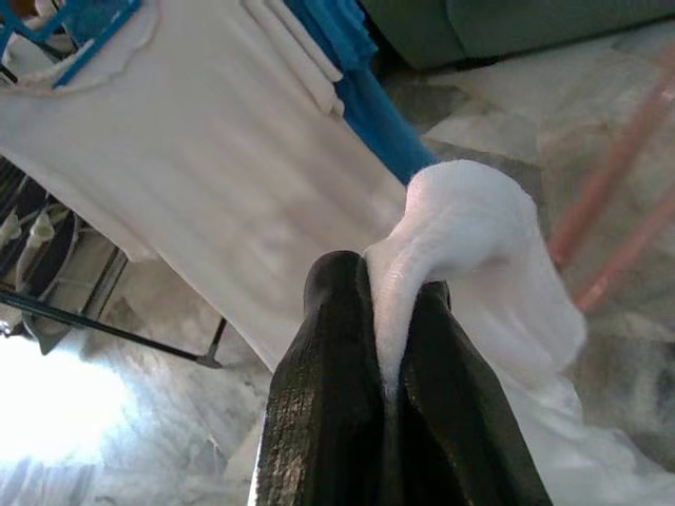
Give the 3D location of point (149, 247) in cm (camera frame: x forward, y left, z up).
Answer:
(70.2, 31.9, 0.8)

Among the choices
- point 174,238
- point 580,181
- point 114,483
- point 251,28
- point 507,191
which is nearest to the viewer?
point 507,191

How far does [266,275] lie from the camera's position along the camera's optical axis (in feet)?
2.617

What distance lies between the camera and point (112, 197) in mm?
632

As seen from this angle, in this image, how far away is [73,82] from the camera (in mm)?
547

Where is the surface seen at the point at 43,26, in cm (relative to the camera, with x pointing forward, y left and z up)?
(50.9, 36.0, 27.4)

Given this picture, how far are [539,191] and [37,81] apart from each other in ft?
2.841

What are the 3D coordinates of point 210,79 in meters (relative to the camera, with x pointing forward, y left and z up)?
(0.594, 0.184, 0.244)

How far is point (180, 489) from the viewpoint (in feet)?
3.172

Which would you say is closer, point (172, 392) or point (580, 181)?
point (580, 181)

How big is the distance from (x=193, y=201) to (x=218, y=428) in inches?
23.20

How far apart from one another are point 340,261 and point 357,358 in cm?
2.3

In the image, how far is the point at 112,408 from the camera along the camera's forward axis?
122.7cm

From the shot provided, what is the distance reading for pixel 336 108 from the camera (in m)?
0.686

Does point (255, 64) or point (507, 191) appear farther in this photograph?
point (255, 64)

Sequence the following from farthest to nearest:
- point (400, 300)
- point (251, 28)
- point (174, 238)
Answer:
point (174, 238), point (251, 28), point (400, 300)

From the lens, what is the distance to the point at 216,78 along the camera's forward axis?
596 millimetres

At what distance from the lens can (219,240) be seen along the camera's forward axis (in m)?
0.730

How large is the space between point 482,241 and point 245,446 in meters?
0.987

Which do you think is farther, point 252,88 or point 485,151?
point 485,151

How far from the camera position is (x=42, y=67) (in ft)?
1.759

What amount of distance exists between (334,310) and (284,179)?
68.0cm

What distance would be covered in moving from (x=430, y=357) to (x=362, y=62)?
0.717 meters
